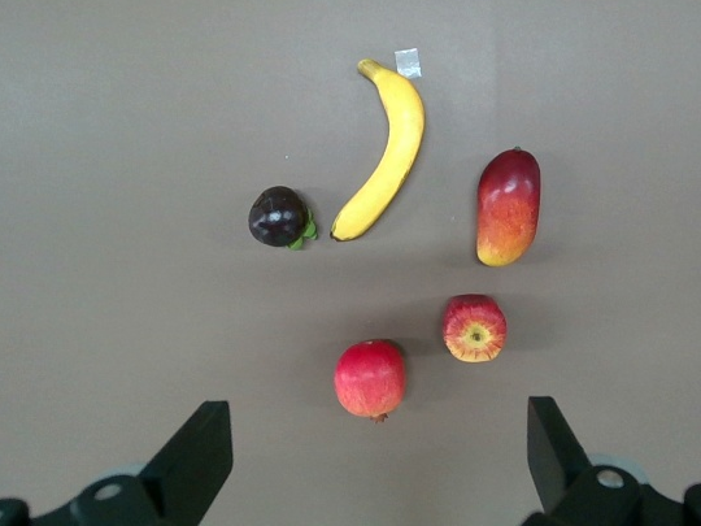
Q1. From the camera's view, a person staring at the banana hears 'look at the fruit group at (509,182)'. Which way do they turn, left or right?
A1. Right

Q2. If the goal is to get the fruit group farther from the photo's vertical midline, should I tap its right or left side?
A2. Left

